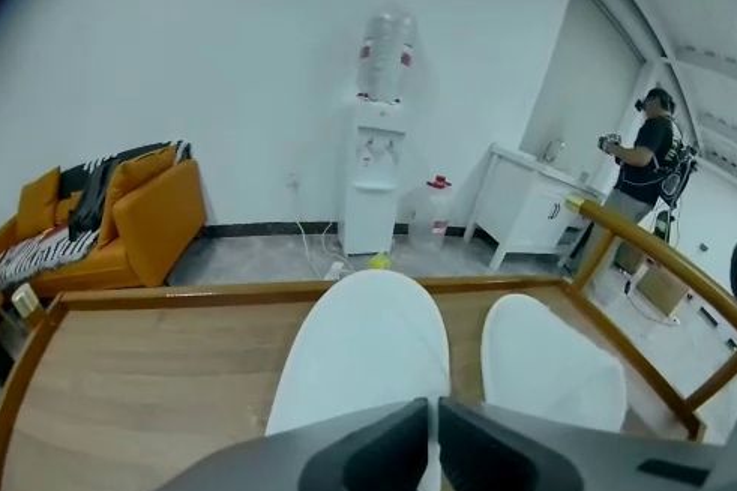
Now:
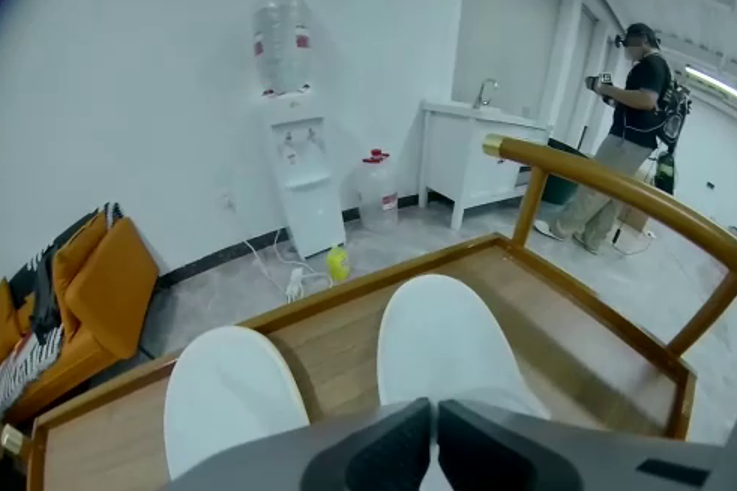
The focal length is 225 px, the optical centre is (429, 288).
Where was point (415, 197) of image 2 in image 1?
[462, 229]
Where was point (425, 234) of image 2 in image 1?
[463, 266]
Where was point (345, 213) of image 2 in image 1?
[397, 226]
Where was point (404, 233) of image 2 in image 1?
[444, 259]
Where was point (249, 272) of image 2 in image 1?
[292, 251]
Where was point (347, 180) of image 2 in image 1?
[406, 197]
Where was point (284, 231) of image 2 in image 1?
[335, 225]
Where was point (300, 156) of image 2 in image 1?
[375, 162]
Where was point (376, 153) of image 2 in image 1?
[439, 180]
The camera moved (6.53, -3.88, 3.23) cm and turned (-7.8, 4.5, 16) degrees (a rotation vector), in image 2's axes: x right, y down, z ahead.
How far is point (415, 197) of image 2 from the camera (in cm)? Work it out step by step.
In image 1: (462, 229)
Lens distortion: small
Corrected for the turn = (462, 229) rotated by (7.8, -4.5, -16) degrees = (423, 191)
Parallax in x = 423 − 415 = 8 px, too small to triangulate
Estimated depth ≈ 172.7 cm
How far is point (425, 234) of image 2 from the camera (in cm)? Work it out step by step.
In image 1: (463, 266)
Lens distortion: small
Corrected for the turn = (463, 266) rotated by (7.8, -4.5, -16) degrees = (434, 229)
Parallax in x = 434 − 425 = 9 px, too small to triangulate
Estimated depth ≈ 150.6 cm
